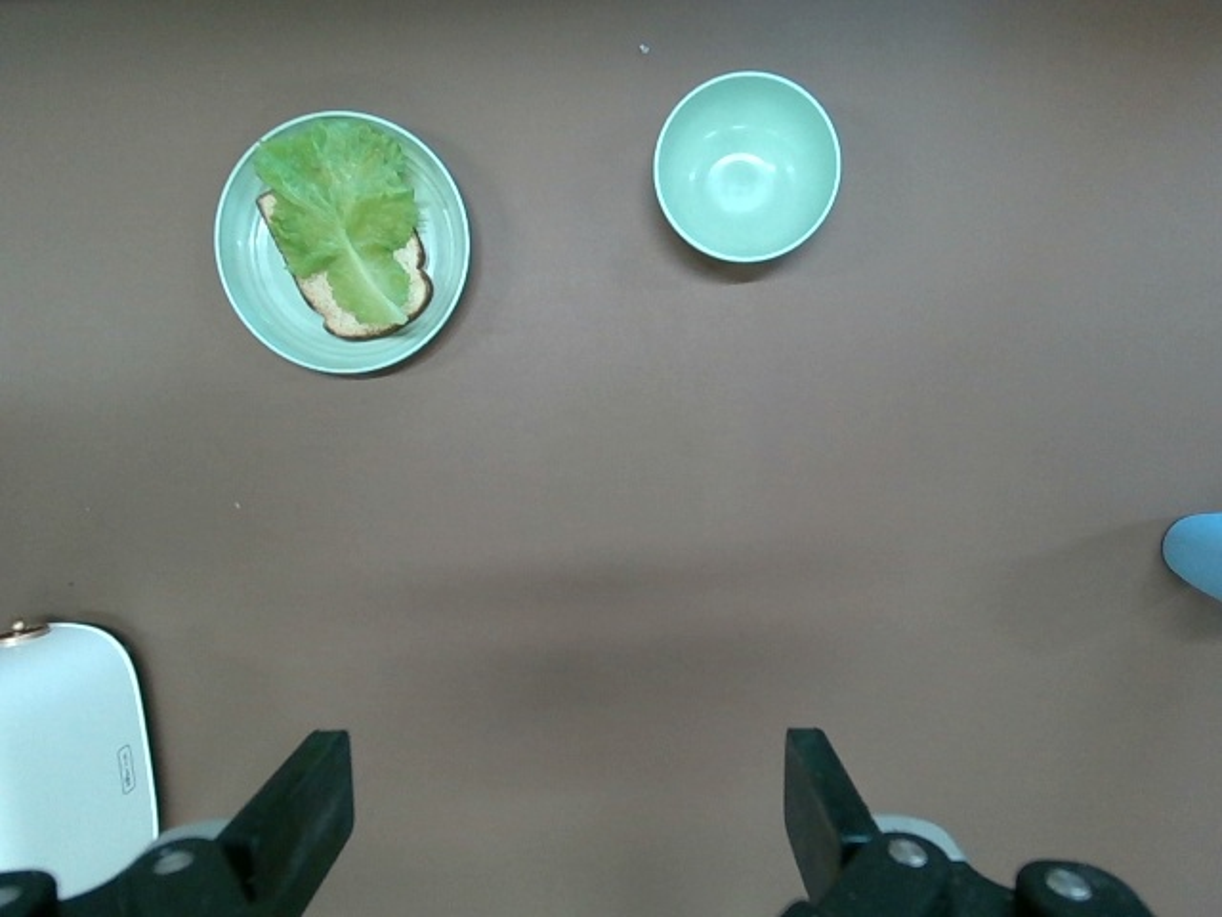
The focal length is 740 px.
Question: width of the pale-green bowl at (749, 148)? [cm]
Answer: 13.5 centimetres.

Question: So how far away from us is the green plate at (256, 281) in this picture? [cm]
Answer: 58.4 centimetres.

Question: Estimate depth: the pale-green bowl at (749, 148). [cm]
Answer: 56.8 centimetres.

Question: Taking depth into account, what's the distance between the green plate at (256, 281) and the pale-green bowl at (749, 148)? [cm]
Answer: 40.1 centimetres.

